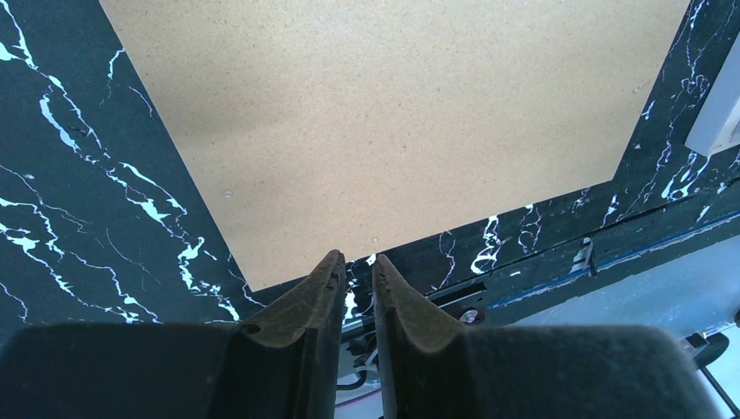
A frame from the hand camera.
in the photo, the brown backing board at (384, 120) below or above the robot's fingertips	above
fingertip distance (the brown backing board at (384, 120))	96 millimetres
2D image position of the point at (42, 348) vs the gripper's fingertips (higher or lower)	lower
